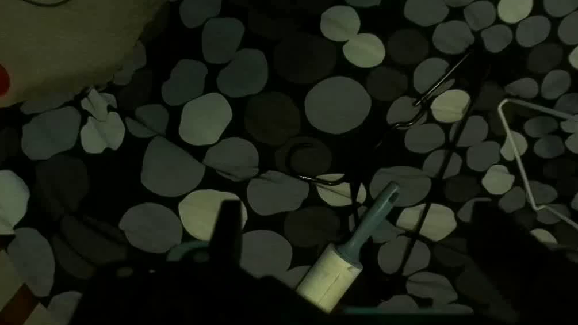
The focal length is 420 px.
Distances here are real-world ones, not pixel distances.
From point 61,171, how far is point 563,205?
795mm

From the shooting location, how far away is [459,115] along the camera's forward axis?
600 millimetres

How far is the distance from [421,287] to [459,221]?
0.128m

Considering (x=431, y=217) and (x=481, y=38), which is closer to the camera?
(x=481, y=38)

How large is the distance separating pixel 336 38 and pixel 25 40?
1.059 meters

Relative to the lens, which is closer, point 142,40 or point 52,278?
point 52,278

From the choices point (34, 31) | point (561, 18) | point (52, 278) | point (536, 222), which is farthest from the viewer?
point (34, 31)

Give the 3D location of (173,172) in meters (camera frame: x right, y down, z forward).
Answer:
(-0.167, 0.015, 0.602)

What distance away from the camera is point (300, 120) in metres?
0.592

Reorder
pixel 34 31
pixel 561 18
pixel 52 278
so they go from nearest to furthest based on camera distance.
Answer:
pixel 561 18 < pixel 52 278 < pixel 34 31

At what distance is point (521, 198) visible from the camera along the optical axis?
2.197 feet

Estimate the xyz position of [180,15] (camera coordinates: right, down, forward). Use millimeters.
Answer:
(-177, -240, 690)

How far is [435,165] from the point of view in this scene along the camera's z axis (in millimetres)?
627

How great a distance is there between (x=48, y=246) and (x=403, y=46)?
1.931ft

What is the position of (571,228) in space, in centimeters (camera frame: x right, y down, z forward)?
(45.7, 10.8, 69.8)

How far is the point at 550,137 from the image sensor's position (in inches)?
25.00

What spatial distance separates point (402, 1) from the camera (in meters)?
0.571

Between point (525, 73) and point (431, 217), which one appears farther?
point (431, 217)

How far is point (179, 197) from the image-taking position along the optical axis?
1.990 feet

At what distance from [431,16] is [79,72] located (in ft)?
3.501

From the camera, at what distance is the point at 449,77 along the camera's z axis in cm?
57.9

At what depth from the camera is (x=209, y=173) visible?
0.596 m

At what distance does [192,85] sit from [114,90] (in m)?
0.202
